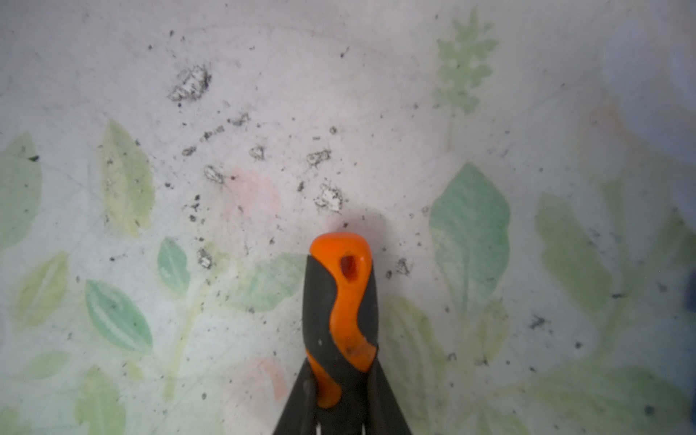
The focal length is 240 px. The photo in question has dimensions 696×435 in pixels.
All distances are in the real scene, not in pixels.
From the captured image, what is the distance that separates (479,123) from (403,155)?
0.03 meters

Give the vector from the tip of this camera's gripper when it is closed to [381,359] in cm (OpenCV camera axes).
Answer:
(1.7, -0.2, 0.2)

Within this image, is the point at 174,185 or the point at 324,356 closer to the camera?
the point at 324,356

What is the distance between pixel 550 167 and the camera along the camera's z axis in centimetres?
9.1

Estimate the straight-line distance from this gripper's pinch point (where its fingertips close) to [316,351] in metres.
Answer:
0.03

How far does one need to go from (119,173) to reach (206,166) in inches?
1.44

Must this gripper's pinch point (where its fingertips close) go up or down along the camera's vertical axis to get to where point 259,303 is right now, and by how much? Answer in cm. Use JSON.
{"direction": "up", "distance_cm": 2.2}

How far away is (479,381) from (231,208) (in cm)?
11.7

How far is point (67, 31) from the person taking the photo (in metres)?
0.10

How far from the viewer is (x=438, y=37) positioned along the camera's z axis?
9.1 cm

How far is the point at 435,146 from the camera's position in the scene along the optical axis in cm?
9.2

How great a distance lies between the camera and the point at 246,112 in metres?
0.10

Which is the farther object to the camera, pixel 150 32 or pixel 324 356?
pixel 150 32

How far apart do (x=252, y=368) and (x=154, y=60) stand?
122 mm

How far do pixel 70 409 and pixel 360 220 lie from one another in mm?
146

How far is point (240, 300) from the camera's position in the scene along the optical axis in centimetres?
9.9

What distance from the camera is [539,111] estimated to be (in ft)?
0.29

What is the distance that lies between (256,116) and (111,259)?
81mm

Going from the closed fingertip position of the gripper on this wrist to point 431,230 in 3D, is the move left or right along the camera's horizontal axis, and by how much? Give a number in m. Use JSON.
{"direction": "right", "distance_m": 0.036}

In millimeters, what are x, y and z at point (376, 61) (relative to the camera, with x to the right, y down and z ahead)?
(13, -59, 92)

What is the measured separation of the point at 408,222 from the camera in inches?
3.70

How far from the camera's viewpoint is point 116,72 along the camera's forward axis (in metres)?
0.10

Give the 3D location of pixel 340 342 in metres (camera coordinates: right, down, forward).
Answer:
(0.000, 0.031, 0.072)

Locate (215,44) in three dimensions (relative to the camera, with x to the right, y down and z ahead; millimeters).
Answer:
(-50, -67, 95)
